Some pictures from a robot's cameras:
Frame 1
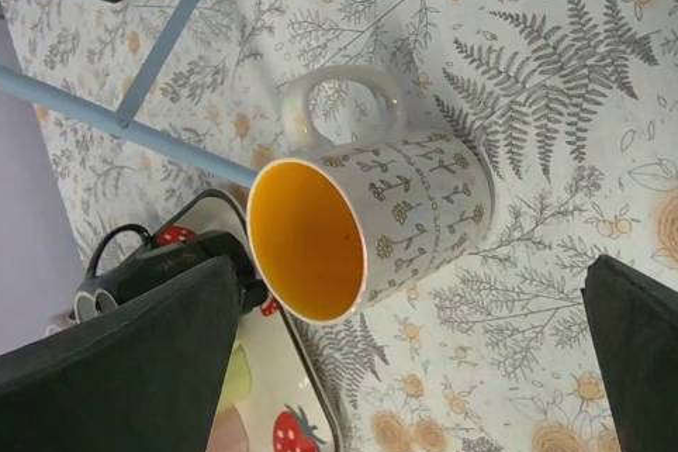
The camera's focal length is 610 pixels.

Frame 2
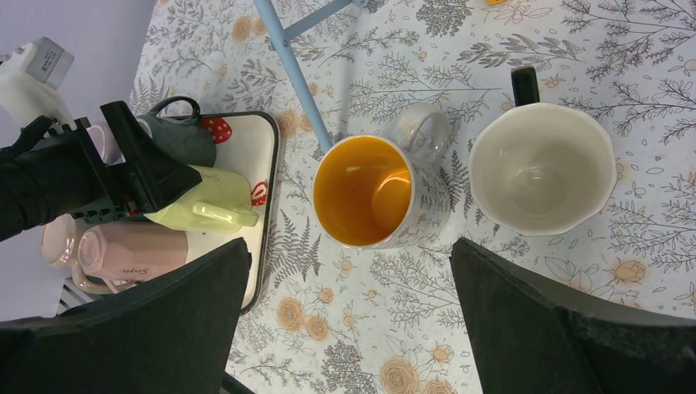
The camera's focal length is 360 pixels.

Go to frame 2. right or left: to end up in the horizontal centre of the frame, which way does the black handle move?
left
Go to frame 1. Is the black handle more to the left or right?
left
